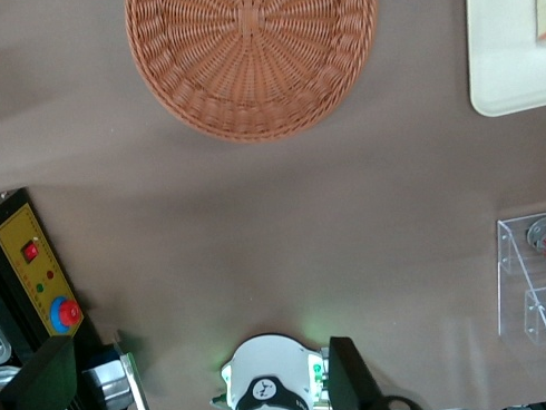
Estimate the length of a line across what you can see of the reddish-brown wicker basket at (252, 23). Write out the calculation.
True span ≈ 28.8 cm
Opposite edges: (128, 36), (372, 36)
Apparent span = 372 - 128 = 244 px
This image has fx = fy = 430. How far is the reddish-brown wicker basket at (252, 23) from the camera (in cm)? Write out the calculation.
Distance = focal length × true span / apparent span = 430 × 28.8 / 244 = 50.8 cm
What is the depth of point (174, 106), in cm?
55.5
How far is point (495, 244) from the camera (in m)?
0.666
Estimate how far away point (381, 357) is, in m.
0.778
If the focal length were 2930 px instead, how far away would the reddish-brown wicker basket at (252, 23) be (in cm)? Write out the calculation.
Distance = focal length × true span / apparent span = 2930 × 28.8 / 244 = 345.8 cm
